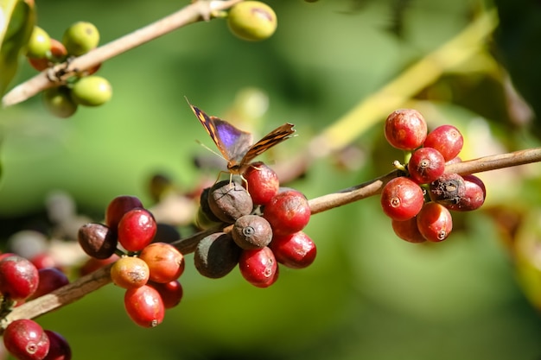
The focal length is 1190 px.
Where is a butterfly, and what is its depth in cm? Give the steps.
Position in the image: (239, 141)
Opposite edges: (194, 113), (293, 135)
Size in pixels = sqrt((293 - 194)^2 + (135 - 113)^2) = 101 px
Real size: about 3.2 cm
Distance = focal length * real size / size in pixels = 1190 * 3.2 / 101 = 37.7 cm
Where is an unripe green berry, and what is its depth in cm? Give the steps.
Position in the image: (92, 91)
Opposite edges: (72, 93), (111, 89)
Size in pixels = sqrt((111 - 72)^2 + (93 - 89)^2) = 39 px
Real size: about 1.4 cm
Distance = focal length * real size / size in pixels = 1190 * 1.4 / 39 = 42.7 cm
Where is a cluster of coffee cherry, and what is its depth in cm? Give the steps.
Position in the image: (426, 180)
Opposite edges: (416, 110), (435, 240)
Size in pixels = sqrt((435 - 416)^2 + (240 - 110)^2) = 131 px
Real size: about 4.1 cm
Distance = focal length * real size / size in pixels = 1190 * 4.1 / 131 = 37.2 cm
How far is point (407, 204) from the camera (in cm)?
36.1
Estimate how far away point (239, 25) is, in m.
0.414
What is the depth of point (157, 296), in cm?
38.4
